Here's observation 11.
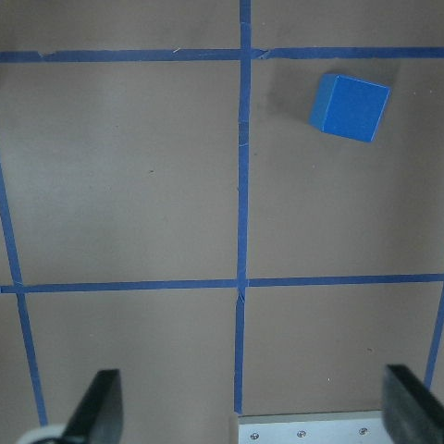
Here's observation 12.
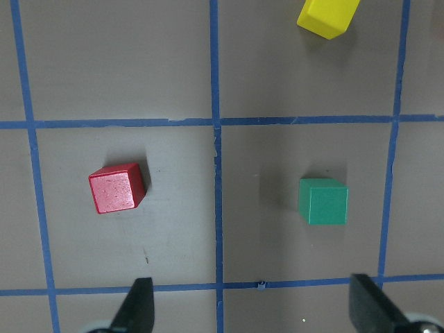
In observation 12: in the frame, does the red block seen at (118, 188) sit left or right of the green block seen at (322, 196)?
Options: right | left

left

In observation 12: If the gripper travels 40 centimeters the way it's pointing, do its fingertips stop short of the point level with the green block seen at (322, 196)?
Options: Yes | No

No

